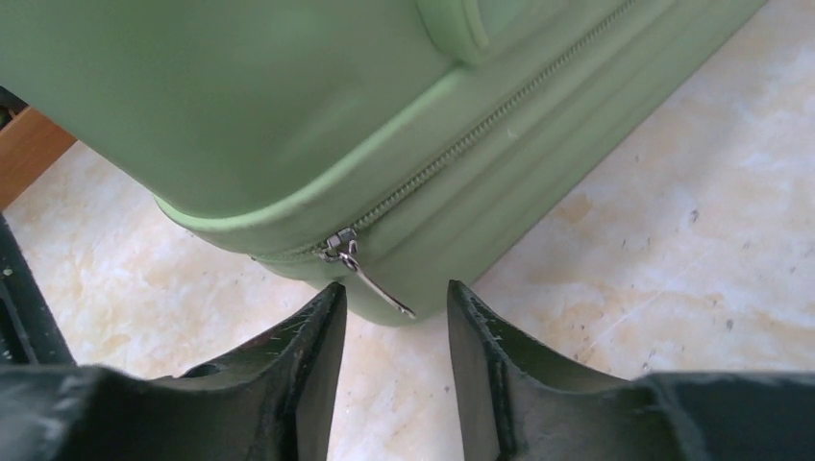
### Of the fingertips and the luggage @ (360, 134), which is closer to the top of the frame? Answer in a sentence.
The luggage @ (360, 134) is nearer the top of the frame than the fingertips.

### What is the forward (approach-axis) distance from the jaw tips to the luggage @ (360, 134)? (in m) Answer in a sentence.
Looking down the gripper's axis, the fingertips are behind the luggage @ (360, 134) by 0.008 m.

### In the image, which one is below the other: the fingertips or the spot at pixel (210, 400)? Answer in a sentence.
In the image, the spot at pixel (210, 400) is below the fingertips.

